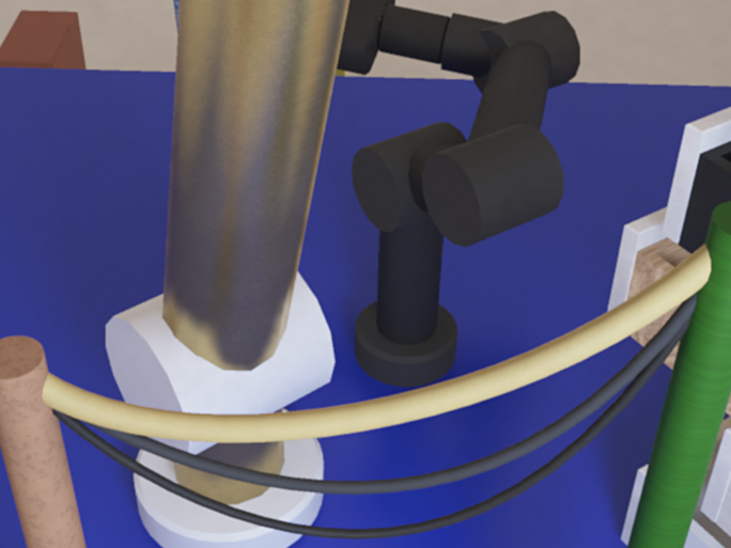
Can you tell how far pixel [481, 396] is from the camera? 0.472 m
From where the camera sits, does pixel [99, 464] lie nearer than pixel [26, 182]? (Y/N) Y
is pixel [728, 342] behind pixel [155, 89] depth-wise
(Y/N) N
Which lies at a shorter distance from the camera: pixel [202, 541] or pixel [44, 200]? pixel [202, 541]
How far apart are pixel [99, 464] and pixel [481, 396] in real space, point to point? 0.499 m
